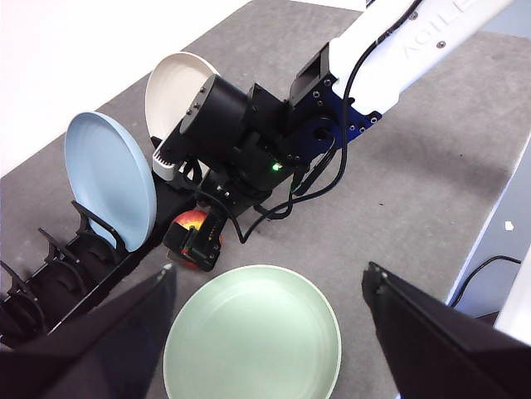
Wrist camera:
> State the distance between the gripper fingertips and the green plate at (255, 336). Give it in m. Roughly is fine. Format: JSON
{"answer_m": 0.35}
